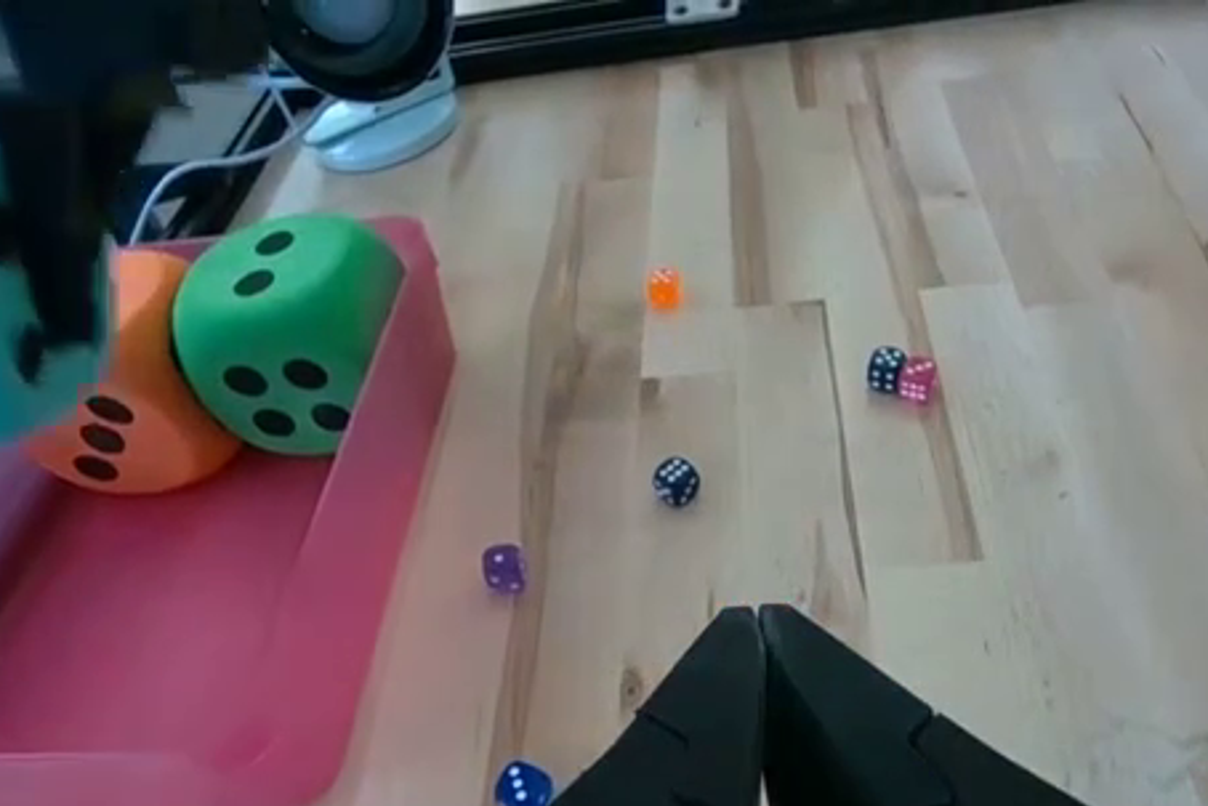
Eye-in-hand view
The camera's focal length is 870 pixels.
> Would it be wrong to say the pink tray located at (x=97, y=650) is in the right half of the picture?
Yes
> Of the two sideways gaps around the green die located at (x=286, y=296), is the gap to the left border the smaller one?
Yes
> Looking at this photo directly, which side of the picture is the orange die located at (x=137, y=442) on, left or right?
Left
